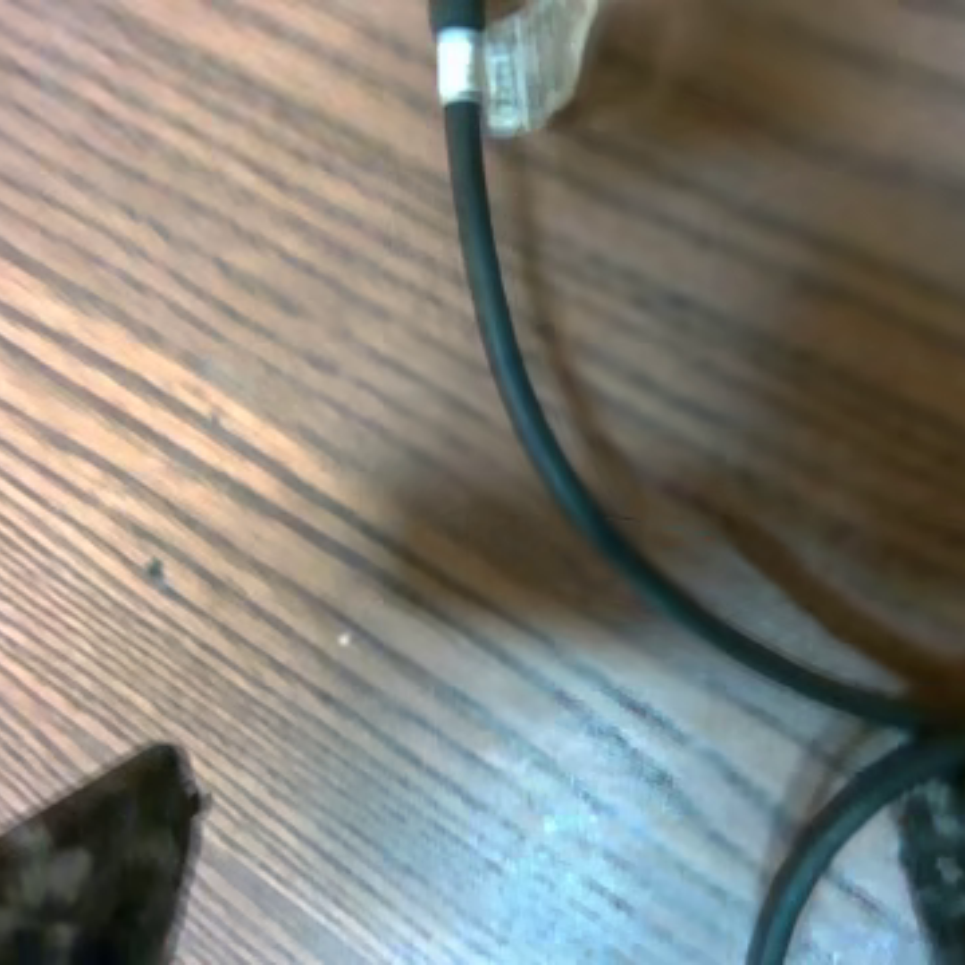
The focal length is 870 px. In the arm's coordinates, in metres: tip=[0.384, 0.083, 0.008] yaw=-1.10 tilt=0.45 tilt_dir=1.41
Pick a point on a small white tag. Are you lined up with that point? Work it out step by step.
Small white tag: pixel (516, 62)
Spot straight below the gripper: (597, 726)
Error right in the image: about -0.011 m
Error up in the image: about 0.080 m
Image right, in the arm's axes = (cos(yaw), sin(yaw)) = (cos(-1.10), sin(-1.10)) = (0.454, -0.891)
Image up, in the arm's axes = (-sin(yaw), cos(yaw)) = (0.891, 0.454)
Move = error right * image right + error up * image up = -0.011 * (0.454, -0.891) + 0.080 * (0.891, 0.454) = (0.066, 0.046) m
New position = tip + move = (0.384, 0.083) + (0.066, 0.046) = (0.450, 0.129) m
Distance to move = sqrt(0.066^2 + 0.046^2) = 0.080 m
Lined up (within 0.02 m)? 0.080 >= 0.02, so no
